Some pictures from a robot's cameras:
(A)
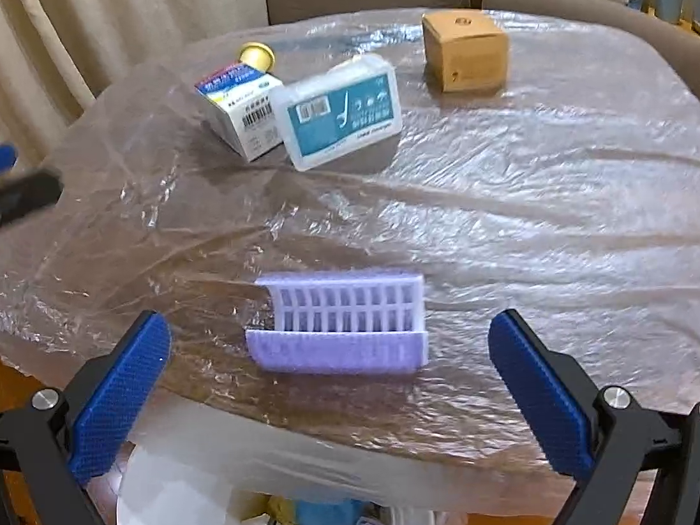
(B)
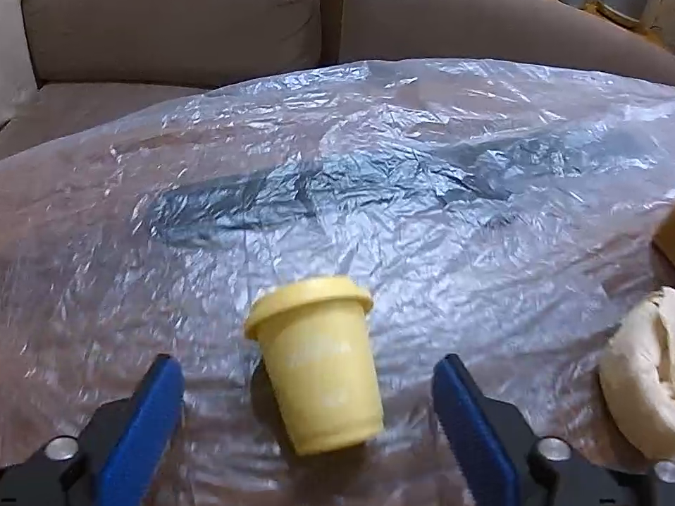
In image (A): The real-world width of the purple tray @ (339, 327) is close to 0.042 m.
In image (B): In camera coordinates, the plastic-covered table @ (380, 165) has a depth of 0.179 m.
